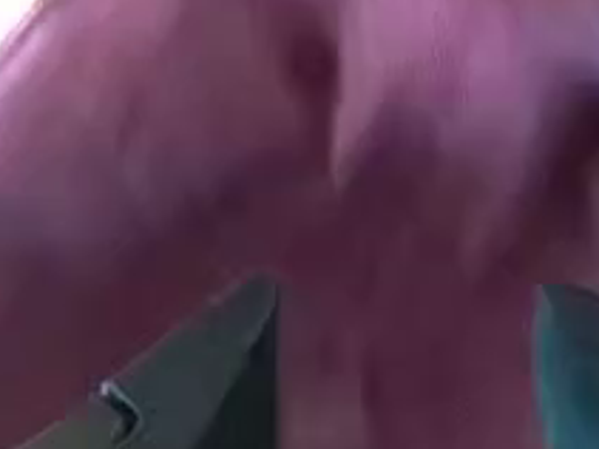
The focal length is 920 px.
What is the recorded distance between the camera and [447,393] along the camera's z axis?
187 millimetres

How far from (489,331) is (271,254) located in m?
0.047

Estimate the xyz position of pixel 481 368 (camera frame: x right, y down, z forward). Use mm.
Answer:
(37, 29, 186)

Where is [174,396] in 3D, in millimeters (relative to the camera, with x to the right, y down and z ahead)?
(-10, 14, 75)

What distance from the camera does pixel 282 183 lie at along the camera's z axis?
0.604 ft

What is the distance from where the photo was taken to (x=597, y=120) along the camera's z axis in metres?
0.176

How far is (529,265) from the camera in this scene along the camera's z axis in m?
0.184

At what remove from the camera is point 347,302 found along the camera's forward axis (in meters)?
0.188

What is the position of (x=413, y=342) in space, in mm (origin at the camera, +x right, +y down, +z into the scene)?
(23, 24, 187)

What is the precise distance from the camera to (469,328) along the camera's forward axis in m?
0.187

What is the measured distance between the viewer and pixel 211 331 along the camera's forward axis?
0.089 metres

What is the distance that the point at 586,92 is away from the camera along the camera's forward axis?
173 millimetres

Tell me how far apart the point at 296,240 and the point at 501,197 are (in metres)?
0.042

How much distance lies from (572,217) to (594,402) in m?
0.100

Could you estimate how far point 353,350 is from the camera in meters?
0.188
